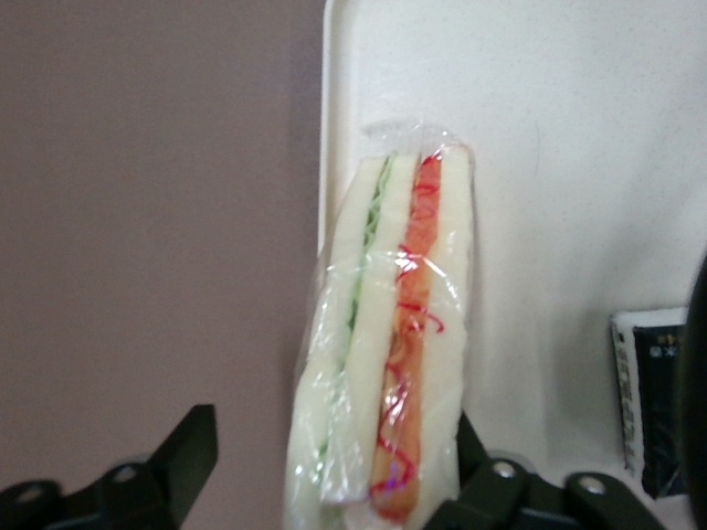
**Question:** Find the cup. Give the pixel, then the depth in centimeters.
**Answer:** I don't see any cup in this image.

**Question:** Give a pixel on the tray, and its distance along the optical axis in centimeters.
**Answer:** (573, 144), 17.6 centimeters

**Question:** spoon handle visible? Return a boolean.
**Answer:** False

